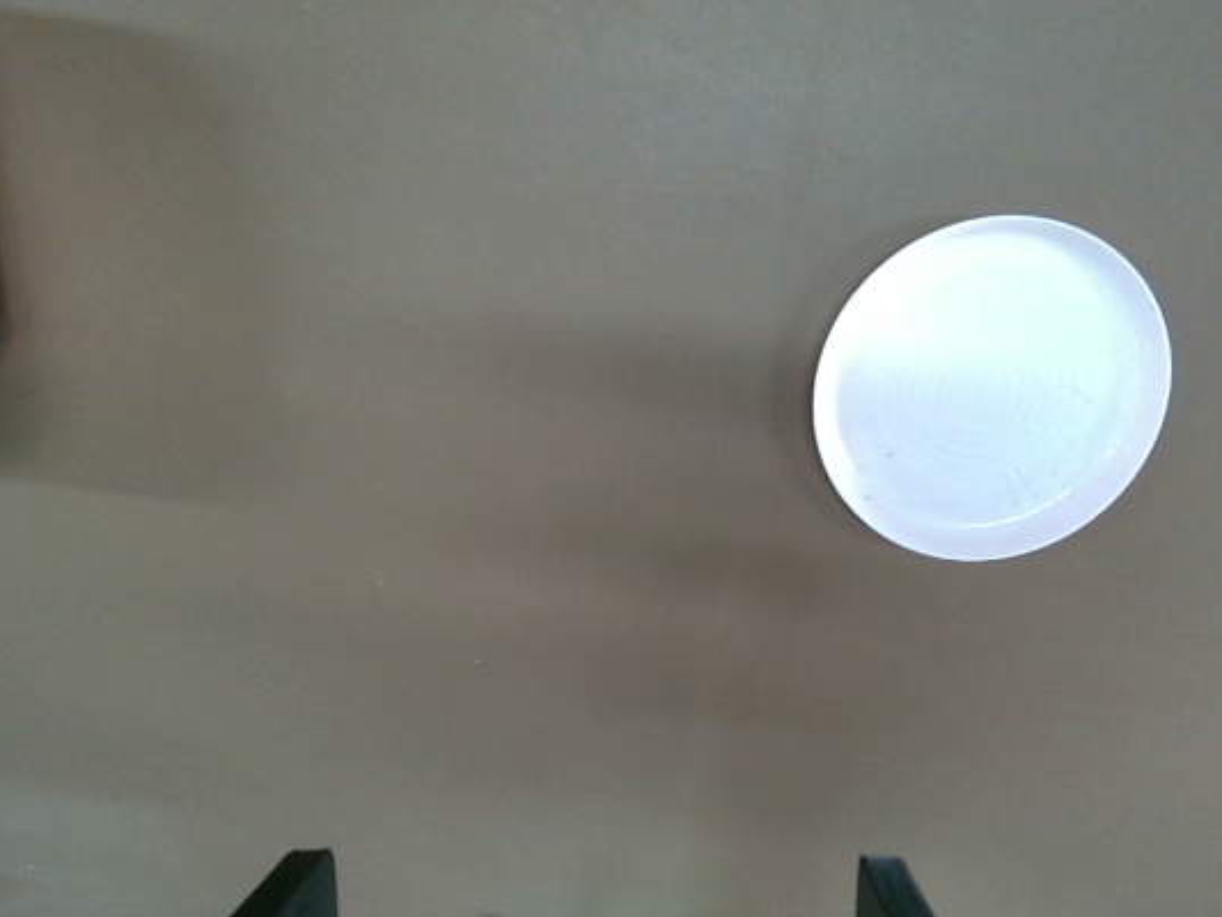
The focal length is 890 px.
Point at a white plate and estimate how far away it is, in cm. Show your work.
Position in the image: (996, 367)
Edges: (863, 516), (1123, 257)
Span in the image = sqrt((1123 - 863)^2 + (516 - 257)^2) = 367 px
Real span: about 18.5 cm
Distance from the camera = focal length * real span / span in the image = 890 * 18.5 / 367 = 44.9 cm
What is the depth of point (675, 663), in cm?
56.8
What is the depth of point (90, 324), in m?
0.512
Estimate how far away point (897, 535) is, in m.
0.507
